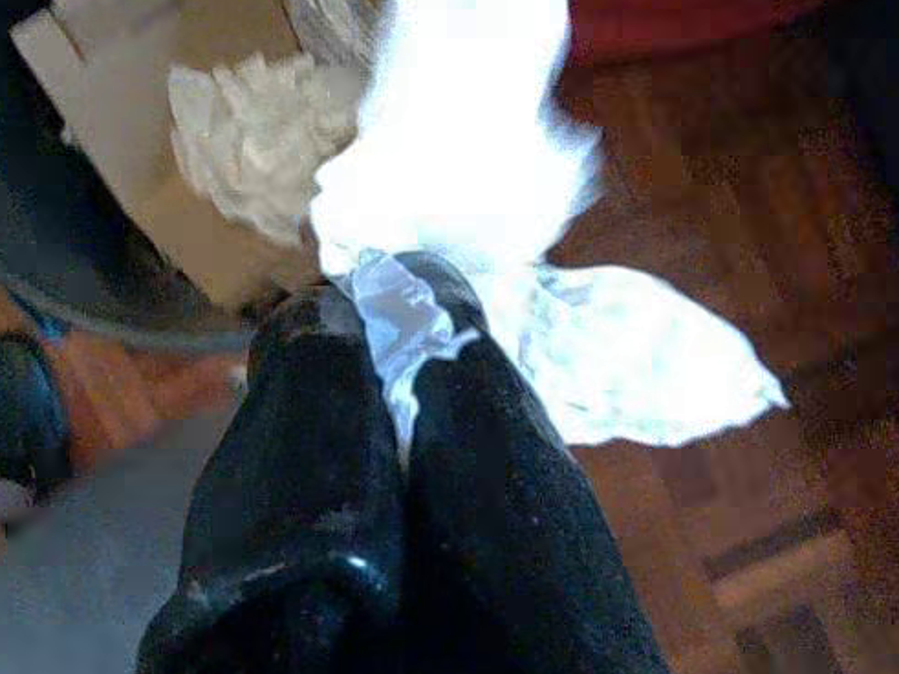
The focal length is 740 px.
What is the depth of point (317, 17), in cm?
44.3
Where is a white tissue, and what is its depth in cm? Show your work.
Location: (259, 123)
Edges: (214, 202), (281, 61)
Span in the image = √((281 - 214)² + (202 - 61)²) = 156 px
Actual span ≈ 9.9 cm
Distance from the camera = focal length × actual span / span in the image = 740 × 9.9 / 156 = 47.0 cm
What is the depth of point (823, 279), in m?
0.64
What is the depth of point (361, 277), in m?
0.08
